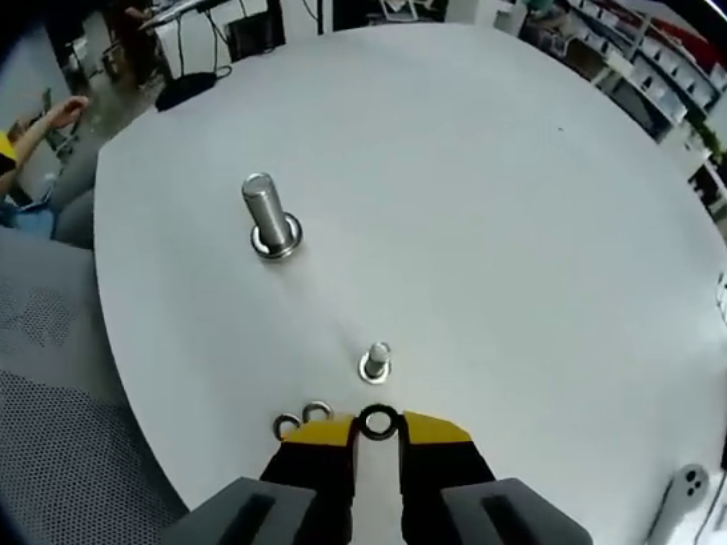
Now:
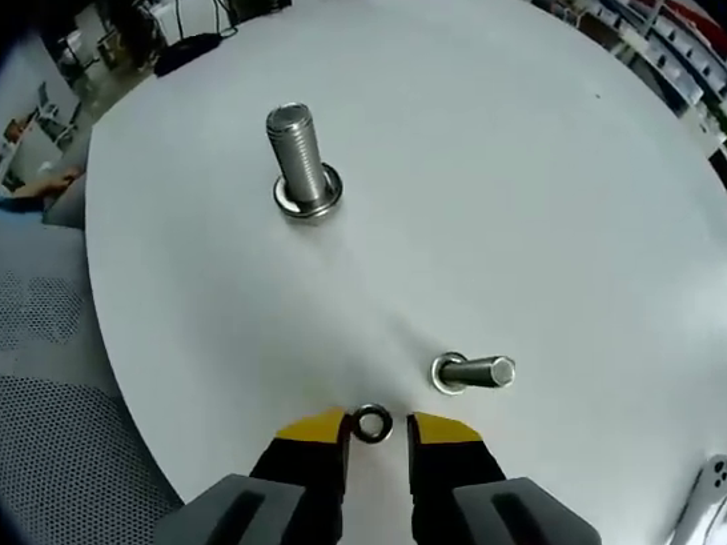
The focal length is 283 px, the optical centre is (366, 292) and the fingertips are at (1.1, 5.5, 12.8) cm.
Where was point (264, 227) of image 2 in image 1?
[243, 264]
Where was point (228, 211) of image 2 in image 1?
[216, 248]
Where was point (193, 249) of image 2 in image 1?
[189, 277]
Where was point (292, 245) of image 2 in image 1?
[265, 280]
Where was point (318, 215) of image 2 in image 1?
[285, 255]
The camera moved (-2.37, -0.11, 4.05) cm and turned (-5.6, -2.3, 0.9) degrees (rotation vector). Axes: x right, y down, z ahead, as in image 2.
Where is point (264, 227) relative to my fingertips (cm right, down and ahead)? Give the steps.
In image 1: (243, 264)
Lens distortion: too large to triangulate
Estimated depth ≈ 15.3 cm
Right of the camera ≈ -5.9 cm
Down from the camera ≈ -3.8 cm
Offset = (right, down, depth) − fingertips = (-5.9, -3.8, 15.3) − (1.1, 5.5, 12.8) = (-7.0, -9.3, 2.5) cm
Between the fingers? no
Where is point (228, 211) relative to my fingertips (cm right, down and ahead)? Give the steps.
In image 1: (216, 248)
Lens distortion: too large to triangulate
Estimated depth ≈ 15.7 cm
Right of the camera ≈ -8.7 cm
Down from the camera ≈ -5.1 cm
Offset = (right, down, depth) − fingertips = (-8.7, -5.1, 15.7) − (1.1, 5.5, 12.8) = (-9.8, -10.6, 2.9) cm
Between the fingers? no
